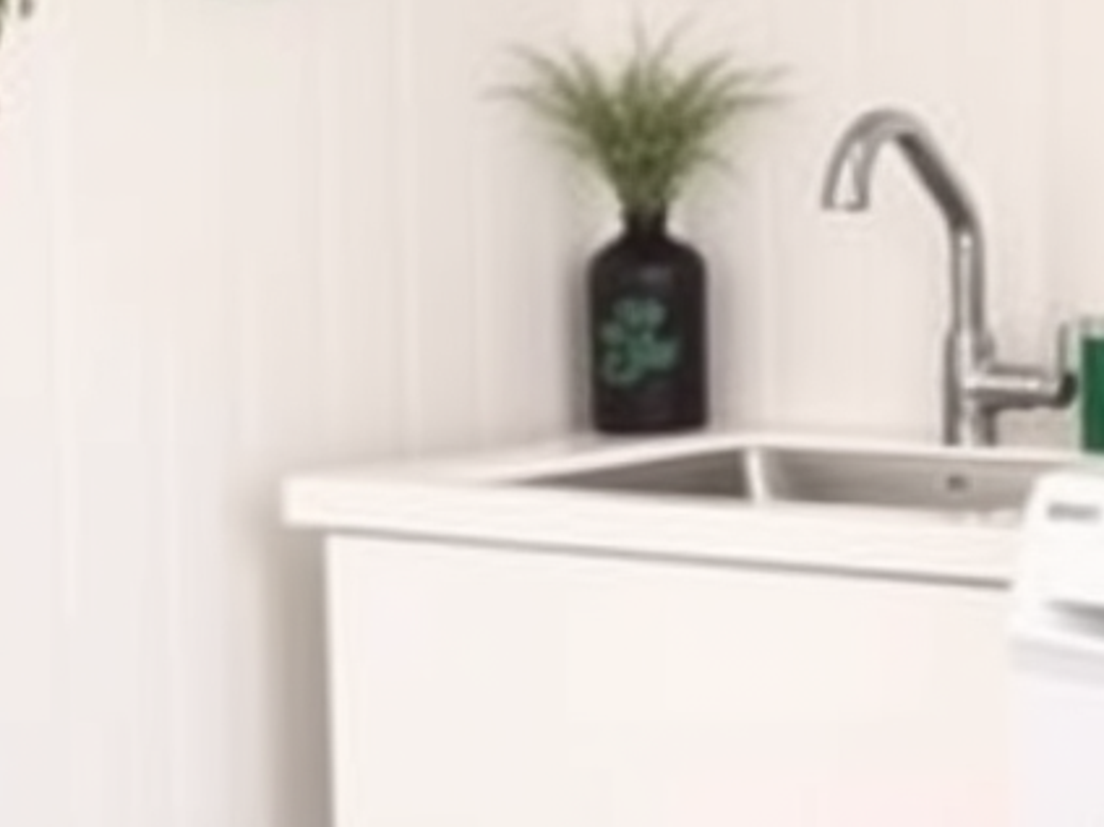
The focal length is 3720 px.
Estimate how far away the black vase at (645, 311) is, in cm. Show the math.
Opposite edges: (644, 213), (650, 438)
True size ≈ 23.1 cm
Apparent size = √((650 - 644)² + (438 - 213)²) = 225 px
Distance = focal length × true size / apparent size = 3720 × 23.1 / 225 = 381.9 cm
